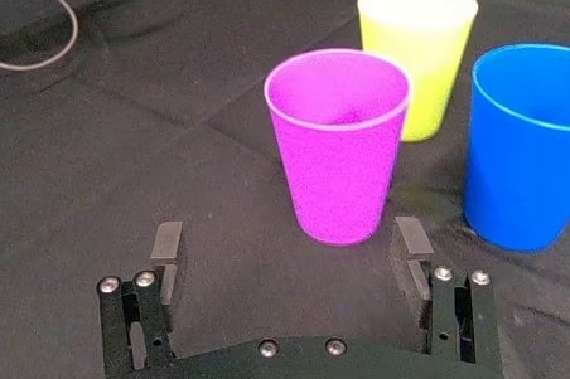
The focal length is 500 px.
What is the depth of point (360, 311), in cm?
21.9
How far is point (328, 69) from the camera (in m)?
0.246
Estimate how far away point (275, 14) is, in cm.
47.7
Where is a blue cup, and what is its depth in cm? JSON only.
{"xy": [556, 110], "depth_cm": 23.4}
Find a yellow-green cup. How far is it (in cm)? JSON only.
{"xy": [401, 37], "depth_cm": 25.4}
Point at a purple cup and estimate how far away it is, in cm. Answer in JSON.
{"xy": [337, 101], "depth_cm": 25.3}
